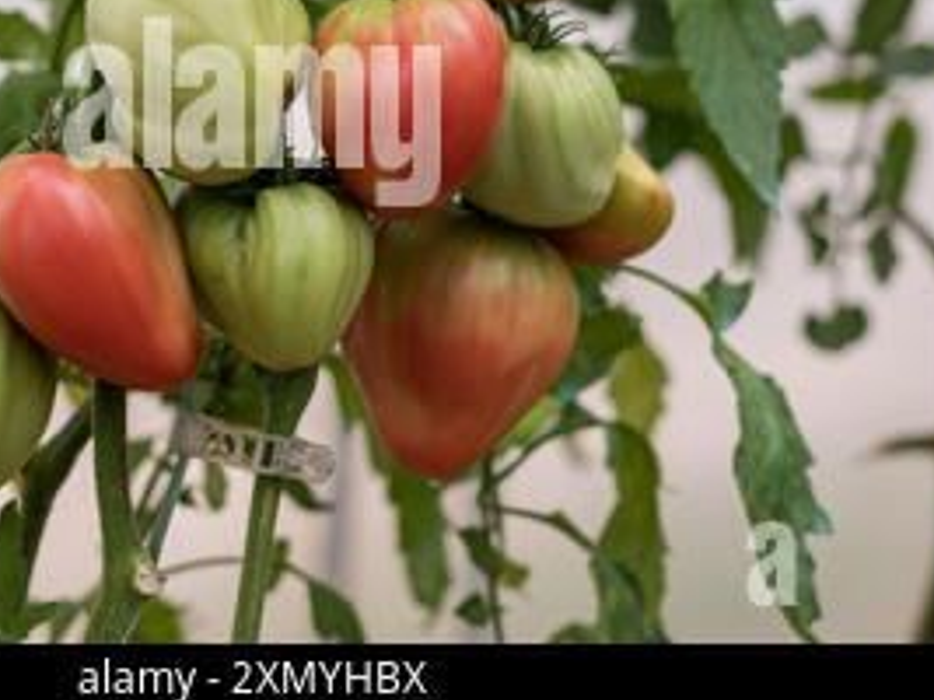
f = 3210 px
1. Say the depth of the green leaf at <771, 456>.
1052 millimetres
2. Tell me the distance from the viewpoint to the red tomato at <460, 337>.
945 millimetres
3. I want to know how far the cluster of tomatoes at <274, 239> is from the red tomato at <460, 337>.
86 millimetres
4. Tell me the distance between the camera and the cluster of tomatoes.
886 millimetres
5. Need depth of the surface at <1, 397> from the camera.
890 millimetres
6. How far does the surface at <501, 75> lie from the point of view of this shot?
911 millimetres
